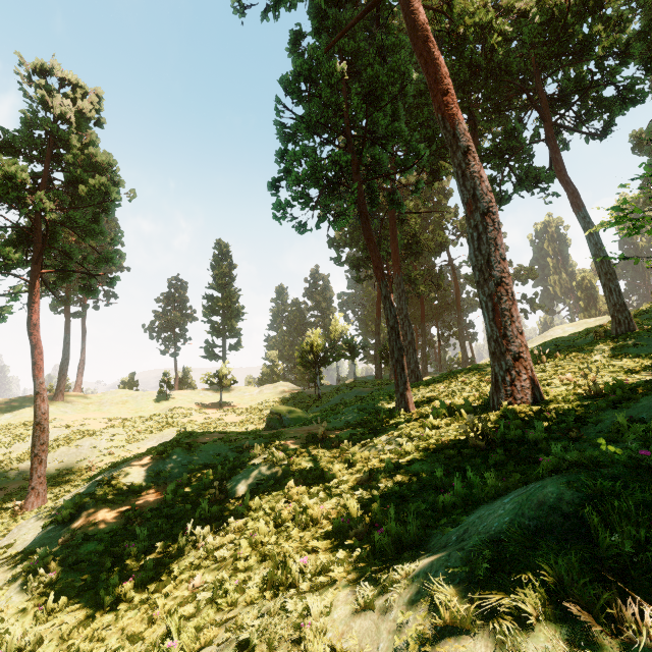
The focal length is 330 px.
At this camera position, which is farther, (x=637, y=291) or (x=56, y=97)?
(x=637, y=291)

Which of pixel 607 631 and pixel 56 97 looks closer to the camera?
pixel 607 631

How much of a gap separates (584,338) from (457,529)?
21.3m

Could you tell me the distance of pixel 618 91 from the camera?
67.9 ft

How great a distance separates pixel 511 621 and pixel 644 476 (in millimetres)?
1937

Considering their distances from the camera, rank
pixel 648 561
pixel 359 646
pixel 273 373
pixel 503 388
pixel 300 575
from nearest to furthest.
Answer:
pixel 648 561
pixel 359 646
pixel 300 575
pixel 503 388
pixel 273 373

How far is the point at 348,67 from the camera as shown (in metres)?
20.4

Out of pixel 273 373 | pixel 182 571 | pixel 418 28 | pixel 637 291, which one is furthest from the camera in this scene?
pixel 637 291

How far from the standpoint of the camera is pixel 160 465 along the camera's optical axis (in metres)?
12.8

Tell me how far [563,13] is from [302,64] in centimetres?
1959

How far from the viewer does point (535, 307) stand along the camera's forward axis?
55.3 metres

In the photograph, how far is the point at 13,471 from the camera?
20531 mm

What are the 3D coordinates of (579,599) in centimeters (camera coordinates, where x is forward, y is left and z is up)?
(218, -169, -183)

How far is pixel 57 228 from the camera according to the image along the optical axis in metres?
20.1

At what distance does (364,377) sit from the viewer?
47.8m

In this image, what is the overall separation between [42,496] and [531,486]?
2004 centimetres

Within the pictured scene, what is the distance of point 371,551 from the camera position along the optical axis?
448 centimetres

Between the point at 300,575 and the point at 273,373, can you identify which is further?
the point at 273,373

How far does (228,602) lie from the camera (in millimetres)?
4992

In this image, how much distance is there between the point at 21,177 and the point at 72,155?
444cm

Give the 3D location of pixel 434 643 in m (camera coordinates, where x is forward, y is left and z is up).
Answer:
(2.46, -0.82, -2.39)

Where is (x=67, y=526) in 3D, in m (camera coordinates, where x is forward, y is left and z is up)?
(9.50, 7.53, -5.83)

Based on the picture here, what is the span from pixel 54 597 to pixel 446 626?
852 cm
